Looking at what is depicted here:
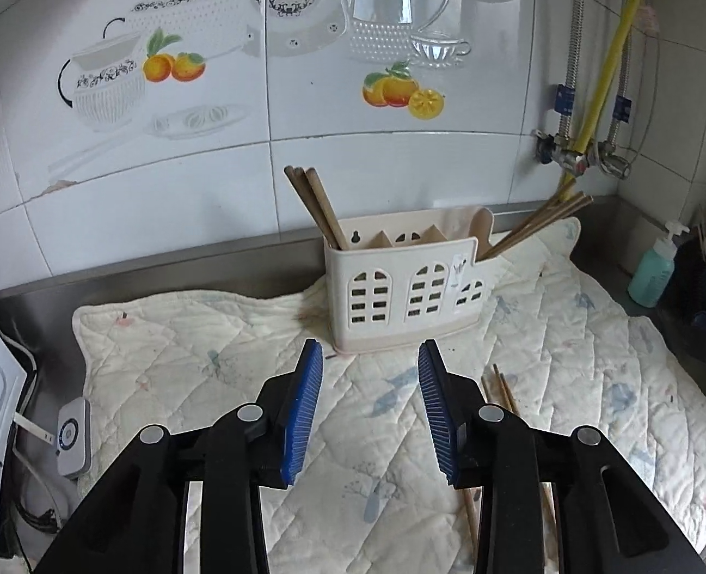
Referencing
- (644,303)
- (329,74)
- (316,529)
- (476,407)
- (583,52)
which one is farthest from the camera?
(644,303)

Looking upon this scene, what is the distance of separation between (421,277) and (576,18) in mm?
399

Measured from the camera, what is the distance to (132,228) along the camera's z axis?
32.4 centimetres

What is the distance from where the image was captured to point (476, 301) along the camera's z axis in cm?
39.4

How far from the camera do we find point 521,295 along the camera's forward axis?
459 millimetres

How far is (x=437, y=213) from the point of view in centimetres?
36.7

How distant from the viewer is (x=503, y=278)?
1.582ft

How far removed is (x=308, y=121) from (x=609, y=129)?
475 mm

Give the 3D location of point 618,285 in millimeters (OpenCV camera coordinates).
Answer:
(492, 7, 482)

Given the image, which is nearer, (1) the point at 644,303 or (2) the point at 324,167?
(2) the point at 324,167

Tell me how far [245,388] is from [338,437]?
0.117 m

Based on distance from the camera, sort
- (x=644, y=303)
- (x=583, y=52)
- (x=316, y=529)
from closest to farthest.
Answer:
(x=316, y=529) < (x=583, y=52) < (x=644, y=303)

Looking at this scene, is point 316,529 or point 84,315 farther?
point 84,315

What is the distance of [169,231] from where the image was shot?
13.47 inches

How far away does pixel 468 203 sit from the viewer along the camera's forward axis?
43.8 cm

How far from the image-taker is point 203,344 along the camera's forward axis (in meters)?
0.382

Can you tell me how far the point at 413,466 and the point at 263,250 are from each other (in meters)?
0.271

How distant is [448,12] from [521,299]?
0.399m

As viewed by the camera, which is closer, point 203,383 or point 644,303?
point 203,383

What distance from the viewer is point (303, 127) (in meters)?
0.319

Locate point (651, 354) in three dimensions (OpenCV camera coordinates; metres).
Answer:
(0.429, 0.109, 0.335)

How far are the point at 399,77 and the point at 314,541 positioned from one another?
45.3 centimetres

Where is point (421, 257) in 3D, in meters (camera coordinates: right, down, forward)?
(0.065, -0.028, 0.315)
